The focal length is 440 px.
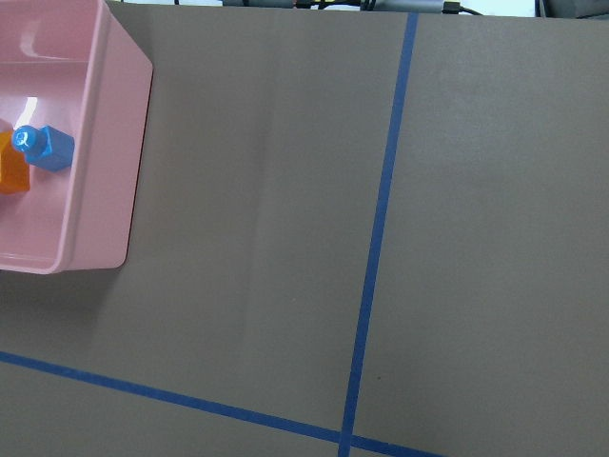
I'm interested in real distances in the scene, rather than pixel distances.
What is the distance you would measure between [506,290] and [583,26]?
251 millimetres

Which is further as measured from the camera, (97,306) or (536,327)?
(97,306)

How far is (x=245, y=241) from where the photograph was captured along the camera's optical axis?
1.401 feet

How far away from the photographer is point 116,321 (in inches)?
17.34

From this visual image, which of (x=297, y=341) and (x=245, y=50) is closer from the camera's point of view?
(x=297, y=341)

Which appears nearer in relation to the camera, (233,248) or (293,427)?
(293,427)

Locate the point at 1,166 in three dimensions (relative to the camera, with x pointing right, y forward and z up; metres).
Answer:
(-0.308, 0.443, 0.062)

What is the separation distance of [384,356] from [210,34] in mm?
368

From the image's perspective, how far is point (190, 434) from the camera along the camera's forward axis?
412 millimetres

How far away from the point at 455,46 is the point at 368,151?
129 mm

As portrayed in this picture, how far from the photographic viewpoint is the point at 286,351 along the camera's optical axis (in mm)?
406

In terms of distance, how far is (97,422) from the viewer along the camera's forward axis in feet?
1.411

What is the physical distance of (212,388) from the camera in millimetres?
414

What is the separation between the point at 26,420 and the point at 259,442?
0.246 meters

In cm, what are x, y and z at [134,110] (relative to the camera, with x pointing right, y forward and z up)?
(-17.0, 43.8, 11.6)

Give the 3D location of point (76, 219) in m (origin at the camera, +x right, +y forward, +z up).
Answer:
(-0.188, 0.362, 0.006)

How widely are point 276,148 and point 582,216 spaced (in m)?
0.281

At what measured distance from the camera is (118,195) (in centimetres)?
42.1

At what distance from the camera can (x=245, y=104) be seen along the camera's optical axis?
44.7 cm

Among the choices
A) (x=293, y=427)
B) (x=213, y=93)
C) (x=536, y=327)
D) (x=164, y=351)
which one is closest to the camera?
(x=536, y=327)

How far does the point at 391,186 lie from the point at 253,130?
0.148 metres

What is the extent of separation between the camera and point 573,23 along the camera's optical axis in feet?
1.308

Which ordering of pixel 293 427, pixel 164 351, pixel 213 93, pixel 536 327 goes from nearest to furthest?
pixel 536 327 < pixel 293 427 < pixel 164 351 < pixel 213 93
